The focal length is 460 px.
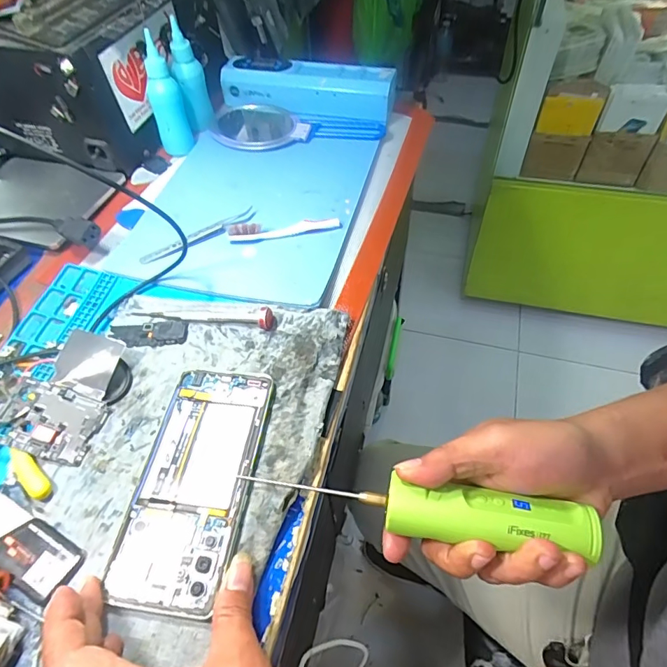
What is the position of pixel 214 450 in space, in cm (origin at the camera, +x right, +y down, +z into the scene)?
(-8.0, 7.9, 31.1)

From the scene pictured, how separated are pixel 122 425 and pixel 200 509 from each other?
0.093m

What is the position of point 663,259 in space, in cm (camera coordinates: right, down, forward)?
(81.9, -18.3, 114.0)

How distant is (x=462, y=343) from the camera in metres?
1.367

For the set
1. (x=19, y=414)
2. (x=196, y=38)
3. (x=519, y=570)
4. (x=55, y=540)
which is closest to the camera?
(x=519, y=570)

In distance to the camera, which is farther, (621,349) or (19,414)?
(621,349)

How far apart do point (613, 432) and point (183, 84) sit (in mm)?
531

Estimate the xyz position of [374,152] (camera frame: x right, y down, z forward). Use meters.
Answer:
(0.048, -0.211, 0.533)

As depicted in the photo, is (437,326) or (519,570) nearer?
(519,570)

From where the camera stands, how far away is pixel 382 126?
1.770ft

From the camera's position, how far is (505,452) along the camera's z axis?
264 mm

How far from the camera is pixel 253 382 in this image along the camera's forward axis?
1.130ft

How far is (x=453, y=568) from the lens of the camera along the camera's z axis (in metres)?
0.267

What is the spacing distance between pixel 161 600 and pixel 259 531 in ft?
0.212

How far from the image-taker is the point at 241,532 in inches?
11.23

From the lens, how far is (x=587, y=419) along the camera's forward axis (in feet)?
0.961

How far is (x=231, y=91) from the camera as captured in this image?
22.27 inches

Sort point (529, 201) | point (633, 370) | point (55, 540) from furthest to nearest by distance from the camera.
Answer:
1. point (633, 370)
2. point (529, 201)
3. point (55, 540)

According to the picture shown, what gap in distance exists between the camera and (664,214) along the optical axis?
1044 millimetres

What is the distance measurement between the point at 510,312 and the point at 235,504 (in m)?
1.272

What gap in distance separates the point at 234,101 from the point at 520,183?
0.739 m

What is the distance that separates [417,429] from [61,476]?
127.8 centimetres

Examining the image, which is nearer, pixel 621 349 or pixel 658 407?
pixel 658 407
